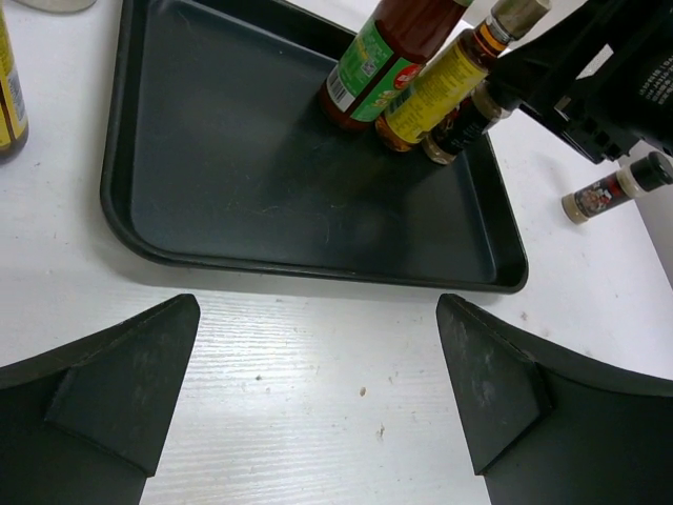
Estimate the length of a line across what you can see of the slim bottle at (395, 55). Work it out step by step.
Actual size: about 5.1 cm
Edge pixels: (360, 31), (419, 72)
Size in the image = sqrt((419 - 360)^2 + (72 - 31)^2) = 72 px
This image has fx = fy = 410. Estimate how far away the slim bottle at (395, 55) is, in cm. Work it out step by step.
Depth = focal length * actual size / size in the image = 410 * 5.1 / 72 = 29.0 cm
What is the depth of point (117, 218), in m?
0.201
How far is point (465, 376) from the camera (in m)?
0.119
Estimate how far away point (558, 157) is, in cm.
55.6
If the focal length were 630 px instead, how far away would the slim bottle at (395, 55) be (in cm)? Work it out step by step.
Depth = focal length * actual size / size in the image = 630 * 5.1 / 72 = 44.6 cm
